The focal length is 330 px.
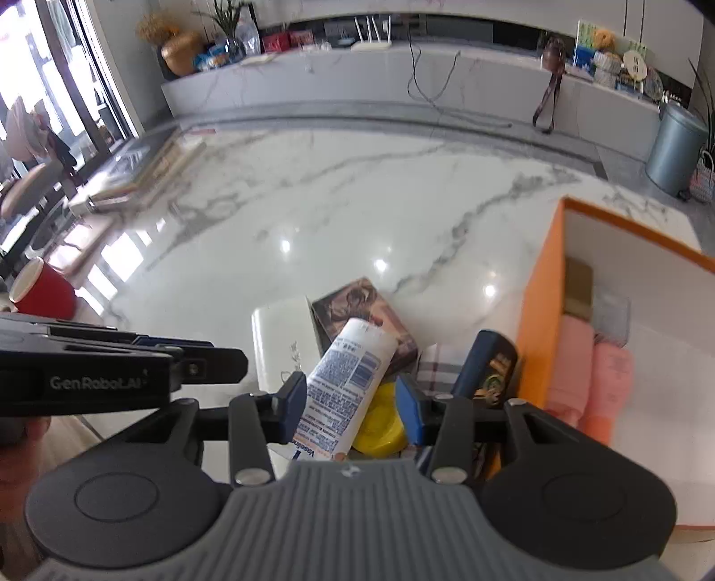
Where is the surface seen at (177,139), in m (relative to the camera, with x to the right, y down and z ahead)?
(-0.365, -0.340, 0.575)

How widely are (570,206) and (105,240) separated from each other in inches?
25.92

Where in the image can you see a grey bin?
(675,148)

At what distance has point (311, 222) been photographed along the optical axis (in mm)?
397

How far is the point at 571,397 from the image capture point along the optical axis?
0.187 m

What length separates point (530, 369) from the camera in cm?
18.4

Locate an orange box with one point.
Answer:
[536, 313]

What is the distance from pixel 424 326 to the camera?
0.294 metres

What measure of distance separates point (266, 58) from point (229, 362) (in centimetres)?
203.2

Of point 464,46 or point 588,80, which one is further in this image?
point 464,46

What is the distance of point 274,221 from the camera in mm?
410

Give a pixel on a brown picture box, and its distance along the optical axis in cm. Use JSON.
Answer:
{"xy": [358, 309], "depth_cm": 28.6}

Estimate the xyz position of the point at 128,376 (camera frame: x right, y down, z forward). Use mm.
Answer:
(-62, 21, 77)

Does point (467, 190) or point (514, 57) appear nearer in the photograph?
point (467, 190)

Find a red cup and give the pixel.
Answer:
(43, 291)

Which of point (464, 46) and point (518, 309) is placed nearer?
point (518, 309)

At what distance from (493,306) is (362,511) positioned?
285 mm

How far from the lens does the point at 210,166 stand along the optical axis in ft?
1.779

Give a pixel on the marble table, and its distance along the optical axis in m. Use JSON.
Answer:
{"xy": [313, 215], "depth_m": 0.406}

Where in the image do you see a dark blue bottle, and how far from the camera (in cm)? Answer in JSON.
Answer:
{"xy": [485, 367], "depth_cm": 20.8}

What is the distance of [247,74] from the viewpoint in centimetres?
162.8

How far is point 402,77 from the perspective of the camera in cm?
137.0

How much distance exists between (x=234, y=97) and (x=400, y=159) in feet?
6.335
